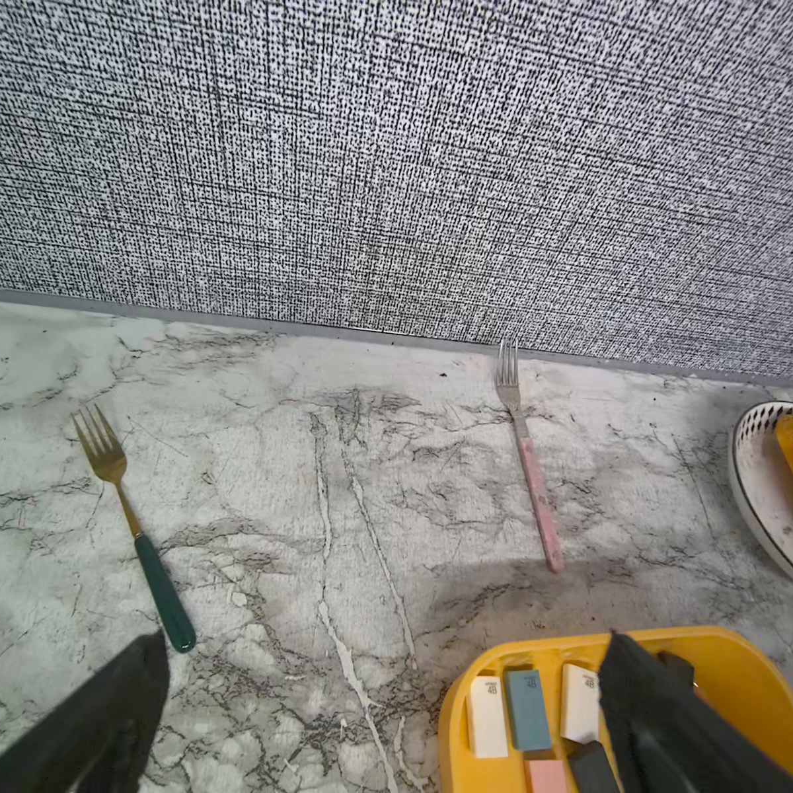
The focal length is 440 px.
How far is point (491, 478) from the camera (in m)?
0.398
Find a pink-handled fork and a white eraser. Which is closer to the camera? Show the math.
Pink-handled fork: pixel (507, 359), depth ≈ 46.4 cm
White eraser: pixel (578, 679), depth ≈ 8.2 cm
Comparison: 8.2 < 46.4
Closer to the camera: white eraser
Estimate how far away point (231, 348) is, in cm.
41.6
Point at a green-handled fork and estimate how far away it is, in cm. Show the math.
Position in the image: (98, 439)
Endpoints: (85, 411), (192, 648)
Size in the image = √((192 - 85)² + (648 - 411)²) = 260 px
True size ≈ 19.6 cm
Distance = focal length · true size / size in the image = 440 · 19.6 / 260 = 33.2 cm
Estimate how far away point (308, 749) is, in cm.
28.3
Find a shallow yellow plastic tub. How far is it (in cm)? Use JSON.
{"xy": [741, 684], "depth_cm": 30.8}
